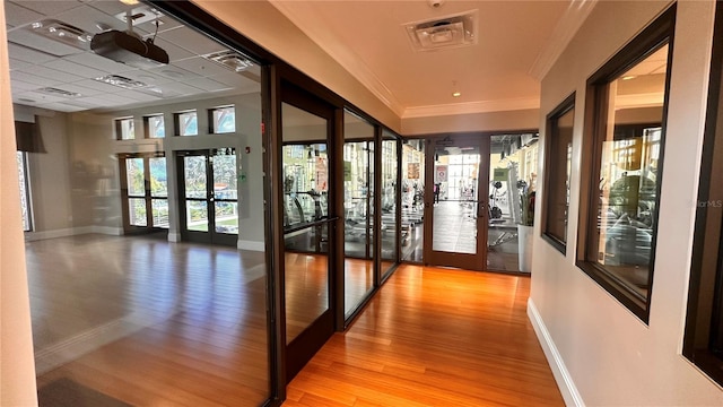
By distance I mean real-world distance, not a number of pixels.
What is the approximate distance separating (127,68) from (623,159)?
489cm

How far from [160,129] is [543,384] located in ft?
19.5

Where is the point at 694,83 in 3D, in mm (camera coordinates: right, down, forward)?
(1165, -421, 1055)

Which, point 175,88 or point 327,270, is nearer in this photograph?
point 327,270

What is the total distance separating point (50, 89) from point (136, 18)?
161 cm

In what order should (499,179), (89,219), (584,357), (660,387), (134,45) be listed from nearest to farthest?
1. (660,387)
2. (584,357)
3. (134,45)
4. (89,219)
5. (499,179)

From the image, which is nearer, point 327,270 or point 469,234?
point 327,270

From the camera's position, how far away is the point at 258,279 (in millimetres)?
3887

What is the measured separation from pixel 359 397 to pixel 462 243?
3743mm

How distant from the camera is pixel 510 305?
379 centimetres

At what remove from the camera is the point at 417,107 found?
511 centimetres

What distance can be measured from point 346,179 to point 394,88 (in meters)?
1.57

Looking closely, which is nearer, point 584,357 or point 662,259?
point 662,259

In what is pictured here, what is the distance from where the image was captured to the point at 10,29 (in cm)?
266

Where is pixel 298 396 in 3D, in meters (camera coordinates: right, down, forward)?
(-0.46, 1.43, 2.23)

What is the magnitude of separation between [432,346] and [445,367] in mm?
331

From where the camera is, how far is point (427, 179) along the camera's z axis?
542cm

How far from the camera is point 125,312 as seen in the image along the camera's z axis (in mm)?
3436

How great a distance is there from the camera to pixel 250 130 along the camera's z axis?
4.18 metres

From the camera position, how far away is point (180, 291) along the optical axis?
403cm

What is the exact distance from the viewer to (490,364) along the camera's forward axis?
8.52ft

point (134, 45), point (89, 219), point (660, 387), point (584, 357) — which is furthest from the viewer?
point (89, 219)

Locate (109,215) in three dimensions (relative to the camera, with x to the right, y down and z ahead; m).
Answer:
(-3.43, 0.16, 4.10)
